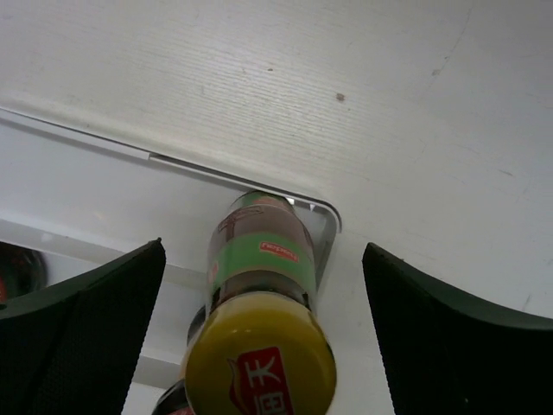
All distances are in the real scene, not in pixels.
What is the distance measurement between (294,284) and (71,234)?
0.733 ft

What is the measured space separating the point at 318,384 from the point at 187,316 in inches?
8.13

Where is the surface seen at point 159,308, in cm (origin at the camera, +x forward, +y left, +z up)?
(10.4, 3.6, -3.0)

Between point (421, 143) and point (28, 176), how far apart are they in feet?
0.97

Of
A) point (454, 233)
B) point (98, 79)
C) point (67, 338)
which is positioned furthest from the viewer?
point (454, 233)

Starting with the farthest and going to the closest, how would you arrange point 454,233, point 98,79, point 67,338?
point 454,233
point 98,79
point 67,338

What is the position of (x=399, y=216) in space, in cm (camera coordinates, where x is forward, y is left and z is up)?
(26.6, -9.7, -0.3)

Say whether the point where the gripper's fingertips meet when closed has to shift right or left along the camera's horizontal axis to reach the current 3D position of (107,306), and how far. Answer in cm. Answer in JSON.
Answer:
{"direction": "left", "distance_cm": 3.4}

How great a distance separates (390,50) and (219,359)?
252 mm

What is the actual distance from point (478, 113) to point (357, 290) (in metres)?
0.23

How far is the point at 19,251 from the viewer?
23.3 centimetres

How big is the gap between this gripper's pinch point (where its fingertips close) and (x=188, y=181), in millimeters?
123

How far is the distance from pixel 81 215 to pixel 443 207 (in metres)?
0.28

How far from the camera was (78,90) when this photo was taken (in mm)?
245

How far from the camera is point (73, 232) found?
25.2 cm

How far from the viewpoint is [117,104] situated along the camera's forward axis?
0.25 metres

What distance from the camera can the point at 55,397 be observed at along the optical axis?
60 mm

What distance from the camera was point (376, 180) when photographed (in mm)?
262

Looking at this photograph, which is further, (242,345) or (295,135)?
(295,135)

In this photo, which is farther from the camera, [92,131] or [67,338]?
[92,131]

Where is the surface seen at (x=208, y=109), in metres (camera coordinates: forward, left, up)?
(0.250, 0.050, 0.077)

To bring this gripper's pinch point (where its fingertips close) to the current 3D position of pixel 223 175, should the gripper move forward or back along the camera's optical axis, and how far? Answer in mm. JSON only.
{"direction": "forward", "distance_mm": 67}

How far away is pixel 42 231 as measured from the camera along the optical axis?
251mm

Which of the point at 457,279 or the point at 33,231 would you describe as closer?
the point at 33,231

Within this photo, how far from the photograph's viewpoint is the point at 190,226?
255 millimetres

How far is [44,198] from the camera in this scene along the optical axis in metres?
0.25

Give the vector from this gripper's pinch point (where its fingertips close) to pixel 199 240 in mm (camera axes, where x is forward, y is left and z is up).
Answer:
(107, 52, -5)
